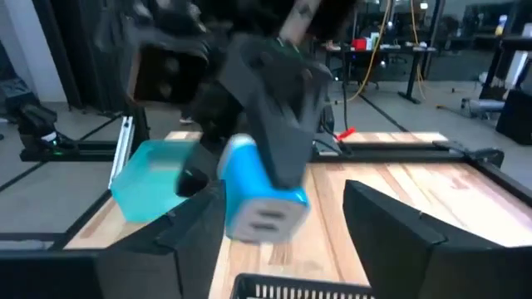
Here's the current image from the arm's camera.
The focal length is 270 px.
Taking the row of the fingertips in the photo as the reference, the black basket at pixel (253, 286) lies below it.
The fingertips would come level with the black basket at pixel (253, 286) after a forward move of 11cm.
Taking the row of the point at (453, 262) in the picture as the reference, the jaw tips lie above it.
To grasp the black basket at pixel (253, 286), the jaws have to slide left.
